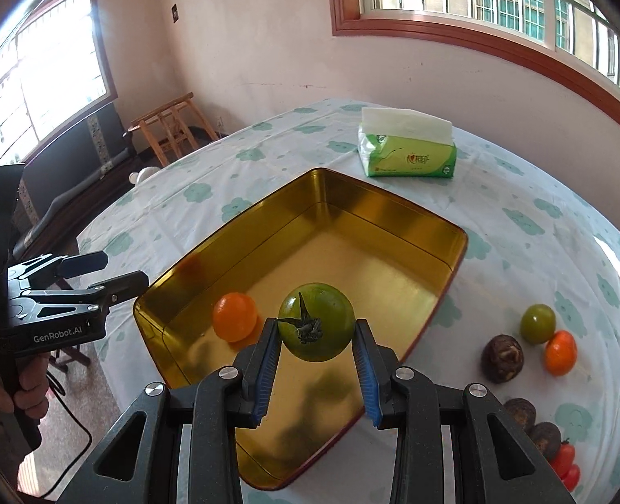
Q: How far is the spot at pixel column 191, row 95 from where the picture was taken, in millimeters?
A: 1156 millimetres
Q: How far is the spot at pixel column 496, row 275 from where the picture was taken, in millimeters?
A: 203 millimetres
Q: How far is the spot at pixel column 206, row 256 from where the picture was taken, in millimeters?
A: 203 millimetres
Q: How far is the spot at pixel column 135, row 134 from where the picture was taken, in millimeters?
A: 1957 millimetres
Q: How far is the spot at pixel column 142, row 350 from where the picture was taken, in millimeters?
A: 188 millimetres
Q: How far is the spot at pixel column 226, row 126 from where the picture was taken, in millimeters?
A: 1812 millimetres
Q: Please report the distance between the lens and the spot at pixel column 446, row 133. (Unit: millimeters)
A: 281 millimetres
